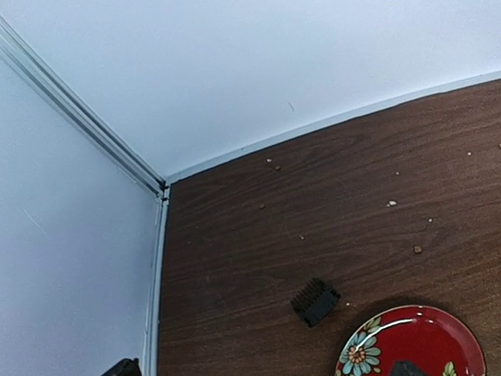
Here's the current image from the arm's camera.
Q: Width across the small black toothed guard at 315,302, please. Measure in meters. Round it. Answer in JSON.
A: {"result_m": 0.05}
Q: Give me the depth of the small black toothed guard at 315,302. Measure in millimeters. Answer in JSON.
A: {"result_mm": 355}
